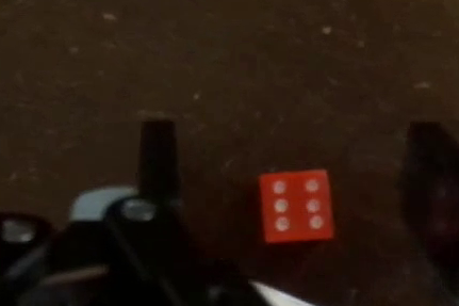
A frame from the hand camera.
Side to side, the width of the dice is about 1.5 centimeters.
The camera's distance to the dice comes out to 17.1 centimeters.
